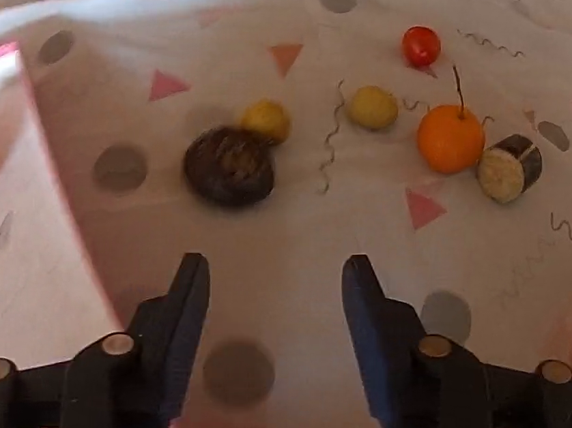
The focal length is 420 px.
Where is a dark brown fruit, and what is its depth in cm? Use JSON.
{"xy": [229, 166], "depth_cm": 19.7}
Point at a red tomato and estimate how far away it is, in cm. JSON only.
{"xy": [421, 44], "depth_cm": 28.2}
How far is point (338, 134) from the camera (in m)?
0.246
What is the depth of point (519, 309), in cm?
18.9
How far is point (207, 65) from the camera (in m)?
0.265
